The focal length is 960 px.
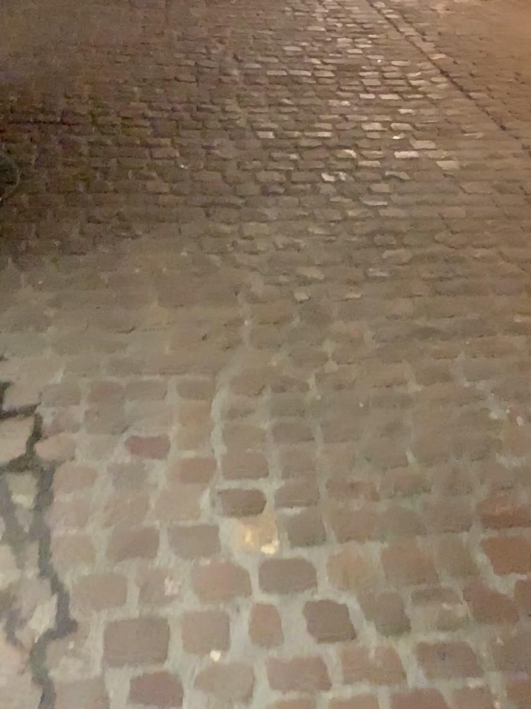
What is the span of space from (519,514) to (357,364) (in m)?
0.59

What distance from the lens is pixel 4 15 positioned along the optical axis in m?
4.91

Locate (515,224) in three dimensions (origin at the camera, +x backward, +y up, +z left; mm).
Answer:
(-3081, 422, -811)

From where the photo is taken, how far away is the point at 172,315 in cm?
248

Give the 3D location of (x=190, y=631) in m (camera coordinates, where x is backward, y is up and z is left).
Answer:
(-1.60, -0.46, 0.13)

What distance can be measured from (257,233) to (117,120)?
3.50 ft

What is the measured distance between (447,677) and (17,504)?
852 mm

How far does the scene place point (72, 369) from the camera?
2238 millimetres

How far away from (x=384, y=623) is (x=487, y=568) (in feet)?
0.80

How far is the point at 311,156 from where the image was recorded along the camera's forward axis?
348cm

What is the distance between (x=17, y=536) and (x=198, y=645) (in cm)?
42

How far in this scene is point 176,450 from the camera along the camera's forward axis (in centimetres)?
201

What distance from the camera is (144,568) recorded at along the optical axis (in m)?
1.72

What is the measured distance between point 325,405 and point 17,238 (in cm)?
116

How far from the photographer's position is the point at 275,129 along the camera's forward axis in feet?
12.1

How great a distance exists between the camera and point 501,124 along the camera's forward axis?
3916 millimetres

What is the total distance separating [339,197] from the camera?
10.4ft

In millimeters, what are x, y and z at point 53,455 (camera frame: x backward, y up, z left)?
(-1974, -205, 431)
